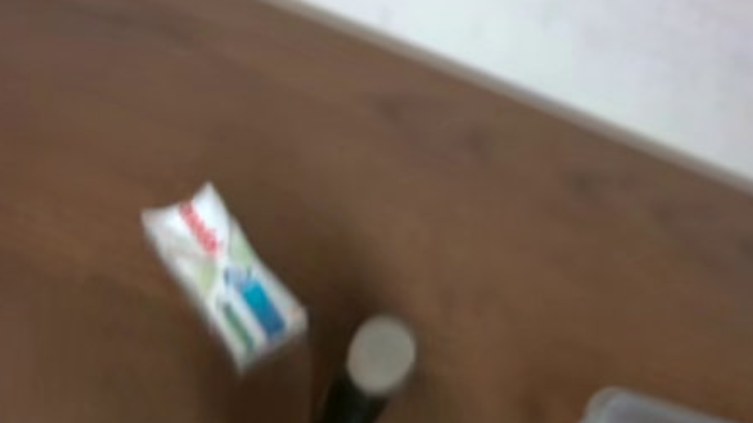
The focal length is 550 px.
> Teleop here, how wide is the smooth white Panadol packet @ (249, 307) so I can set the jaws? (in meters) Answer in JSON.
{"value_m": 0.048}
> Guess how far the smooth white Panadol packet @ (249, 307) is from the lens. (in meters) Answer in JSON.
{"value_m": 0.337}
